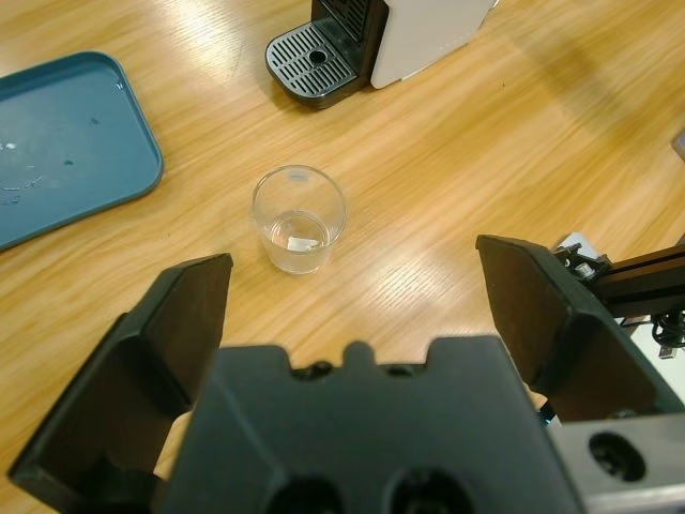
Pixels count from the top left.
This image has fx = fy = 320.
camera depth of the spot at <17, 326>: 25.7 cm
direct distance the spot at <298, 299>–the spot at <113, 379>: 23.7 cm
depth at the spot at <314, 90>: 32.8 cm
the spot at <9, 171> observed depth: 28.0 cm
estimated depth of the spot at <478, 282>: 34.4 cm
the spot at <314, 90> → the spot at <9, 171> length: 29.6 cm
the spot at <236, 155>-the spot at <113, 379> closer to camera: The spot at <113, 379>
